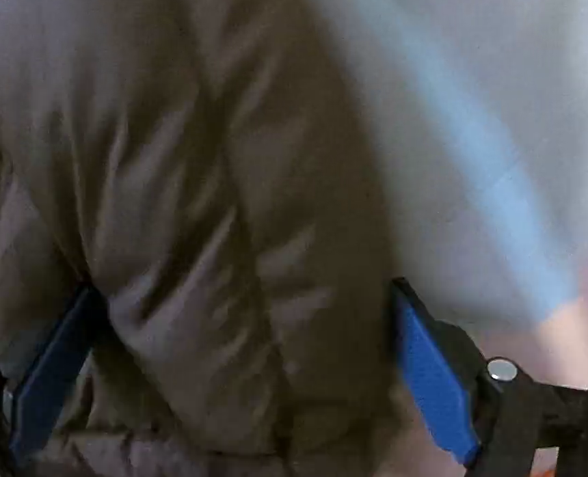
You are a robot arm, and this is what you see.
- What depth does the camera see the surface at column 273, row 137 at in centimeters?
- Its depth is about 8.5 cm.
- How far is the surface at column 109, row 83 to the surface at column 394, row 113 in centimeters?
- The distance is about 7.4 cm.
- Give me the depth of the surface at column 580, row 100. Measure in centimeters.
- The camera is 10.7 cm from the surface at column 580, row 100.
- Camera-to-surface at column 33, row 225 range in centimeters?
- It's about 9.9 cm away.
